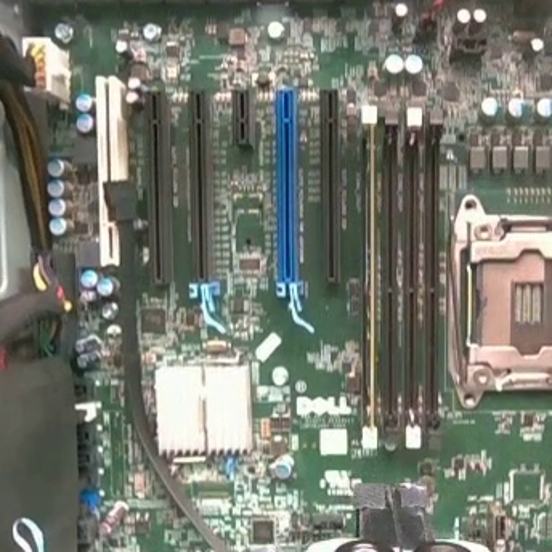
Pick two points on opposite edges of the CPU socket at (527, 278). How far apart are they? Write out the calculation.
Actual span ~ 8.5 cm
Opposite edges: (527, 215), (527, 390)
Span in the image = 390 - 215 = 175 px
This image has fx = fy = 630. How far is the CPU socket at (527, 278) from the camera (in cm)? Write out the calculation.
Depth = focal length * actual span / span in the image = 630 * 8.5 / 175 = 30.6 cm
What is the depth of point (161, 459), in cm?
30.8
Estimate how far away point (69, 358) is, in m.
0.30
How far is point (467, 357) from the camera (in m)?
0.31
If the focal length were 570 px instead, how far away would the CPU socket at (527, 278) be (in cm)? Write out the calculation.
Depth = focal length * actual span / span in the image = 570 * 8.5 / 175 = 27.7 cm
